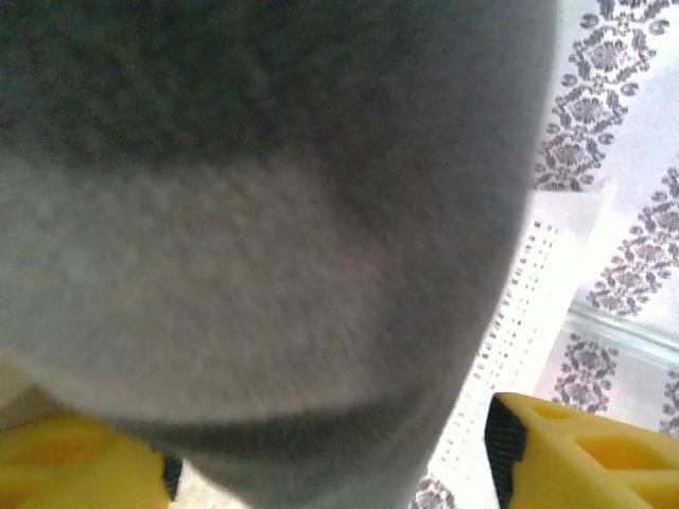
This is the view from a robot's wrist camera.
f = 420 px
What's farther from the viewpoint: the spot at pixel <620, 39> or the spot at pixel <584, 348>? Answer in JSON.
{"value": "spot at pixel <584, 348>"}
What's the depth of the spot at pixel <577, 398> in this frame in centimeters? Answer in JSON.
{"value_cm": 61}
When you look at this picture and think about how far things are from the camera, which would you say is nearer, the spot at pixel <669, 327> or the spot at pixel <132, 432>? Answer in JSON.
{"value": "spot at pixel <132, 432>"}
